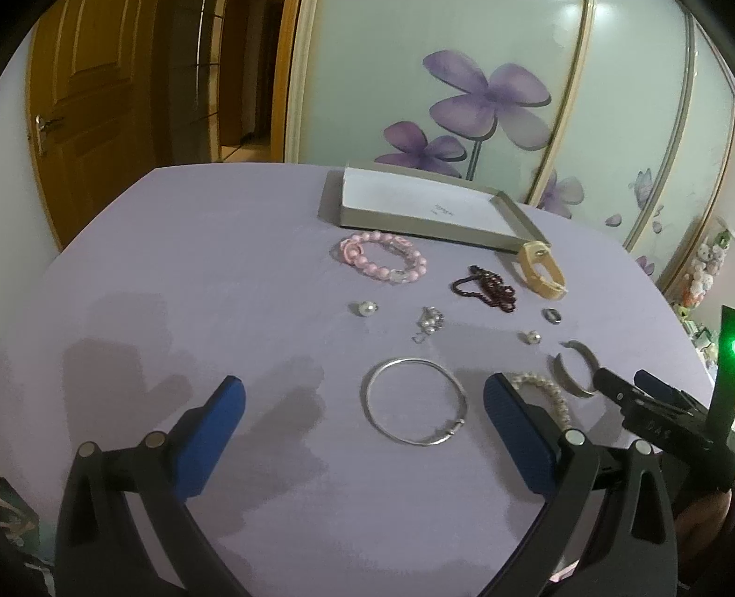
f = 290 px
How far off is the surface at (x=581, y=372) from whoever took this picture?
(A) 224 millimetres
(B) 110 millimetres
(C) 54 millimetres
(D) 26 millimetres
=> (A) 224 millimetres
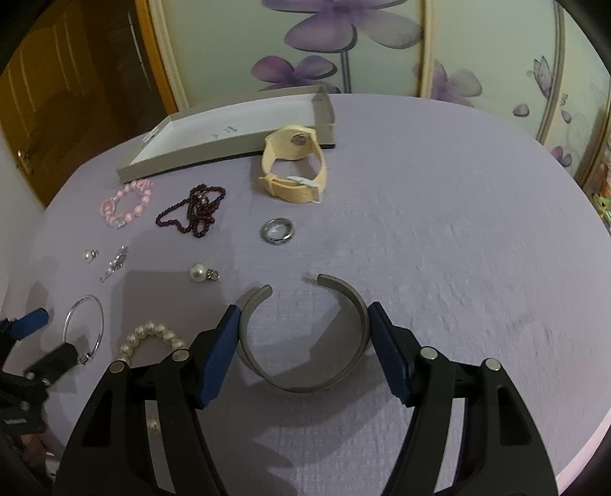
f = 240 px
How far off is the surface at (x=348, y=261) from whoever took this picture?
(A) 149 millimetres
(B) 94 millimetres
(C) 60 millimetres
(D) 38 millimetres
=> (A) 149 millimetres
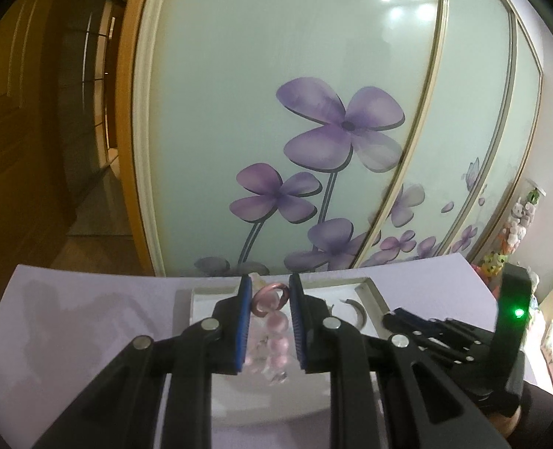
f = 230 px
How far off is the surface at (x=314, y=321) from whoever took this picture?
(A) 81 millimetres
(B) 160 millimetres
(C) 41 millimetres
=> (A) 81 millimetres
